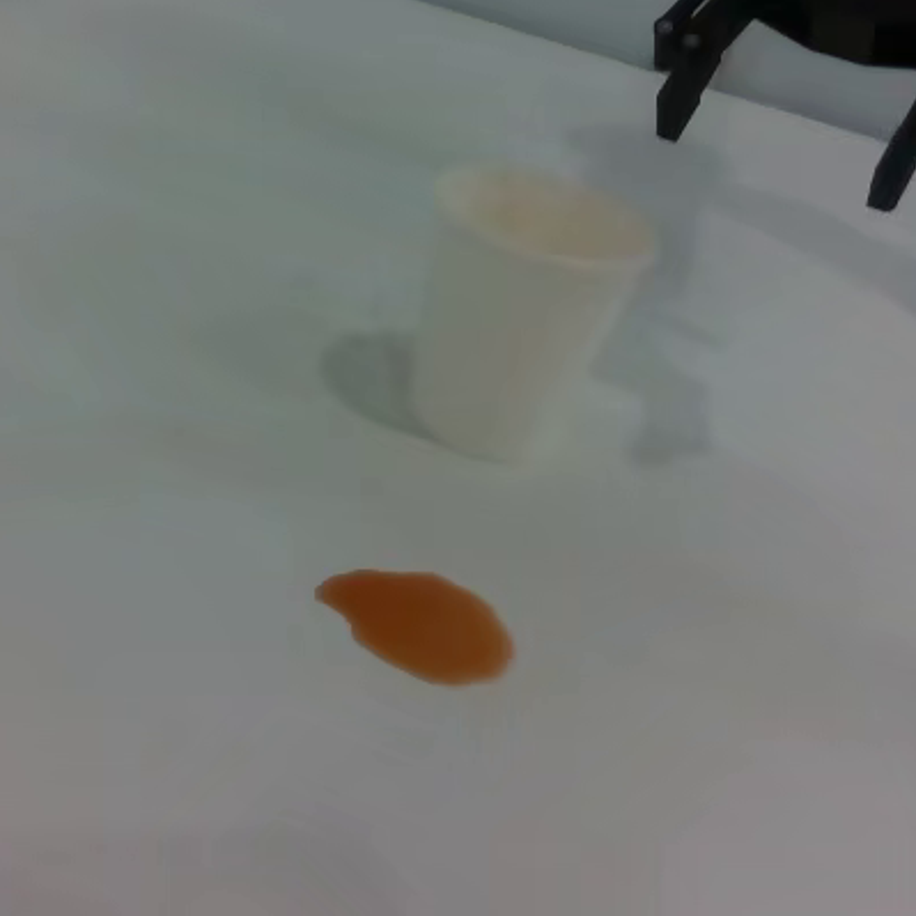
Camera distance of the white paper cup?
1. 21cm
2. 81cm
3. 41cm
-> 3
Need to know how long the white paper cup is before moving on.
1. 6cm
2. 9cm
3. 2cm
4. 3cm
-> 2
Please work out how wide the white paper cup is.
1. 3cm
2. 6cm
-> 2
